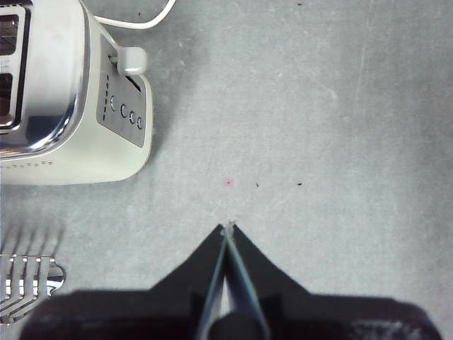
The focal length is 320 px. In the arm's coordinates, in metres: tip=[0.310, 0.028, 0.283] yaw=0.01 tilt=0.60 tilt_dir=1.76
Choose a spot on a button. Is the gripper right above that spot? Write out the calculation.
Button: pixel (123, 105)
Where the gripper would land: (256, 236)
Error right in the image ≈ -0.128 m
Error up in the image ≈ 0.126 m
Image right, in the arm's axes = (cos(yaw), sin(yaw)) = (cos(0.01), sin(0.01)) = (1.000, 0.010)
Image up, in the arm's axes = (-sin(yaw), cos(yaw)) = (-0.010, 1.000)
Move = error right · image right + error up · image up = -0.128 · (1.000, 0.010) + 0.126 · (-0.010, 1.000) = (-0.129, 0.125) m
New position = tip + move = (0.310, 0.028) + (-0.129, 0.125) = (0.181, 0.153) m
Distance to move = √((-0.129)² + 0.125²) = 0.180 m
Lined up (within 0.02 m)? 0.180 ≥ 0.02, so no
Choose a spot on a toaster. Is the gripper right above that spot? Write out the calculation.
Toaster: pixel (76, 102)
Where the gripper would land: (256, 236)
Error right in the image ≈ -0.134 m
Error up in the image ≈ 0.100 m
Image right, in the arm's axes = (cos(yaw), sin(yaw)) = (cos(0.01), sin(0.01)) = (1.000, 0.010)
Image up, in the arm's axes = (-sin(yaw), cos(yaw)) = (-0.010, 1.000)
Move = error right · image right + error up · image up = -0.134 · (1.000, 0.010) + 0.100 · (-0.010, 1.000) = (-0.135, 0.099) m
New position = tip + move = (0.310, 0.028) + (-0.135, 0.099) = (0.175, 0.127) m
Distance to move = √((-0.135)² + 0.099²) = 0.167 m
Lined up (within 0.02 m)? 0.167 ≥ 0.02, so no
